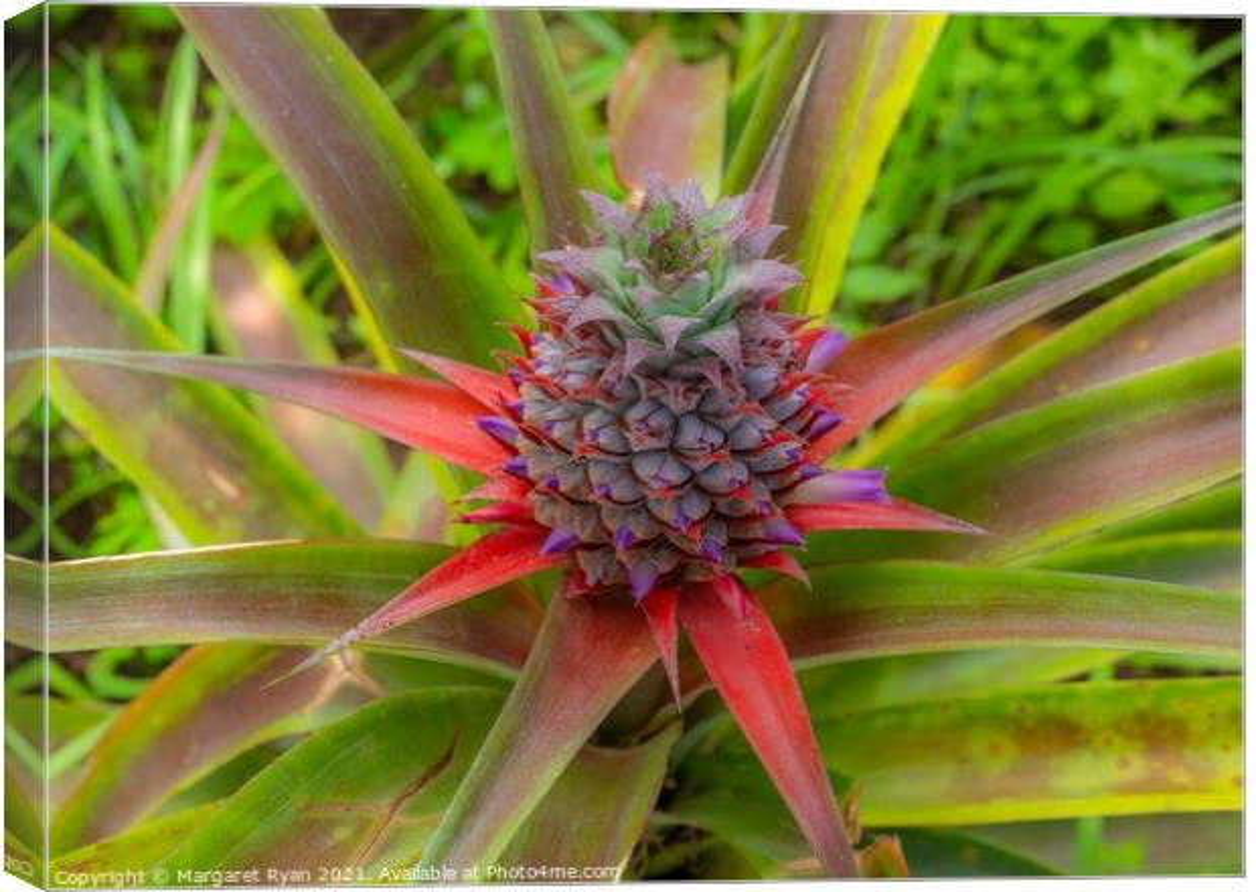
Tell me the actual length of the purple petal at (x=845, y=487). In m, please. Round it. Roughly 0.02 meters
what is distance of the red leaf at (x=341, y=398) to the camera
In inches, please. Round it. Roughly 22 inches
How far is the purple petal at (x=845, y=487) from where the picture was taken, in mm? Roughly 559 millimeters
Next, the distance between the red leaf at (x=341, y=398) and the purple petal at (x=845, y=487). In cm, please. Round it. Roughly 12 centimeters
